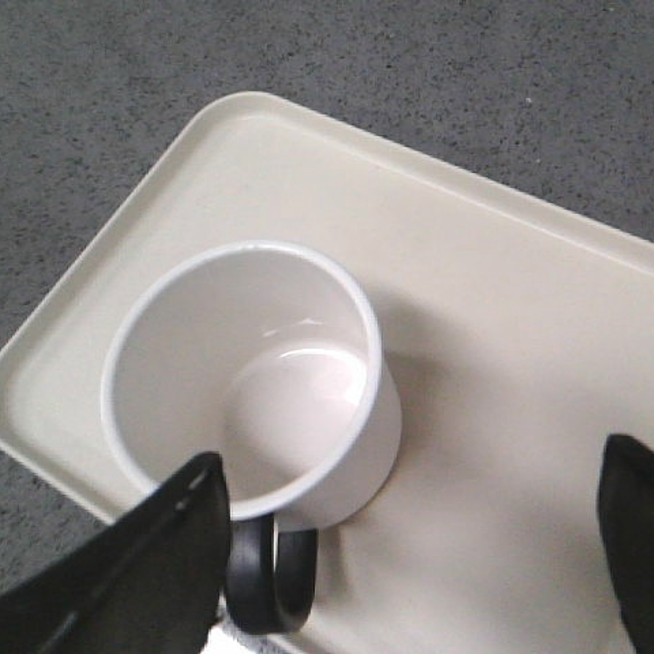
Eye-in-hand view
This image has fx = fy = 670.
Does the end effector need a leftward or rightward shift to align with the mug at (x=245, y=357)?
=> I'd say left.
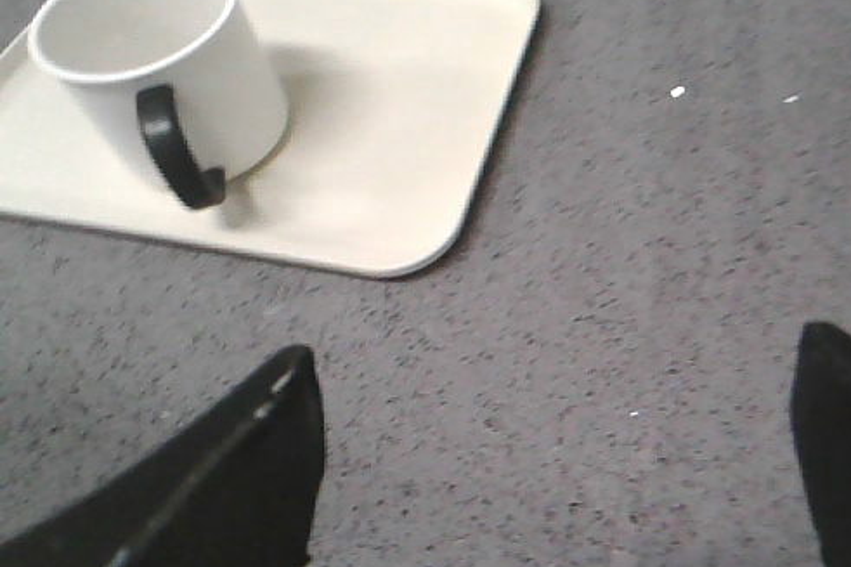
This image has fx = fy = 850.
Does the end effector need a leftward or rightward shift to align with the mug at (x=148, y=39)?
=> I'd say left.
